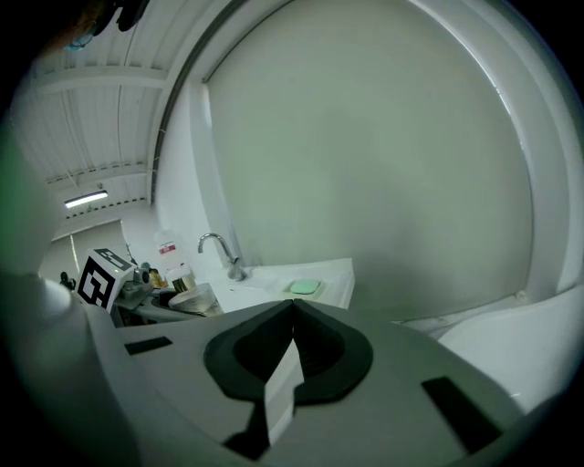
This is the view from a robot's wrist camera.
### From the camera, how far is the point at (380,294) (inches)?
19

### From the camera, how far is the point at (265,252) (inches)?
31

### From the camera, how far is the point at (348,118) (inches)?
16

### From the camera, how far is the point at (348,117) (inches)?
16

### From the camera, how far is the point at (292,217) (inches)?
25

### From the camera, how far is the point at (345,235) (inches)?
21

